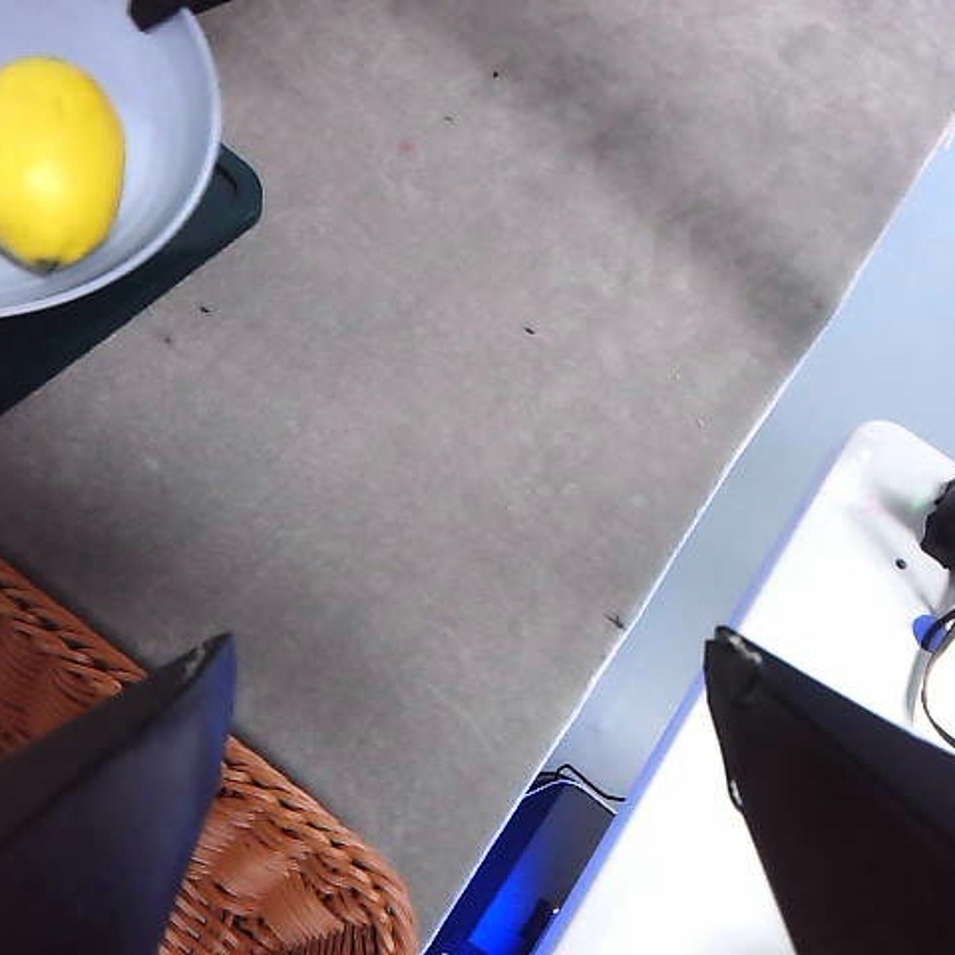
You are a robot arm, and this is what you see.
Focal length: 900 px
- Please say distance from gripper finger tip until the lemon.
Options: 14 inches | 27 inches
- 14 inches
